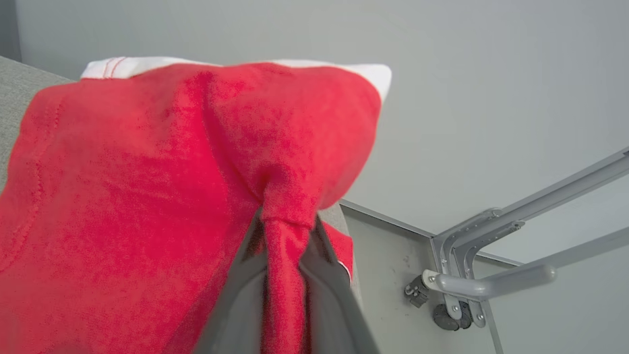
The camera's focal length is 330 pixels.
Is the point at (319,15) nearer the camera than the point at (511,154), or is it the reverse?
point at (319,15)

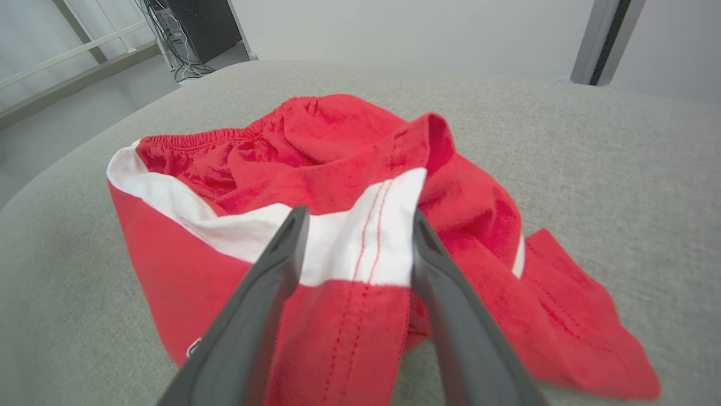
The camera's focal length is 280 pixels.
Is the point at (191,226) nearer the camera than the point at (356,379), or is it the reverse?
point at (356,379)

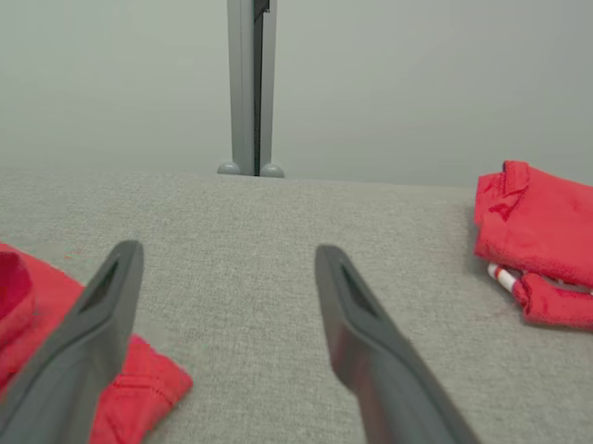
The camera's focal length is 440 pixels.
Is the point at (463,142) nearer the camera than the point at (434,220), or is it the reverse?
point at (434,220)

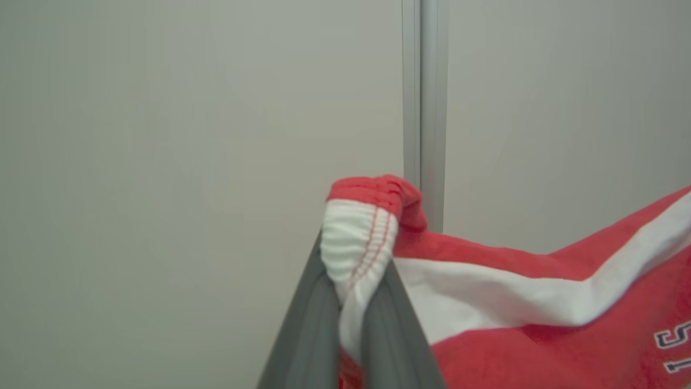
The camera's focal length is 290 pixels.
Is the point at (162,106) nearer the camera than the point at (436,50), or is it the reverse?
point at (162,106)

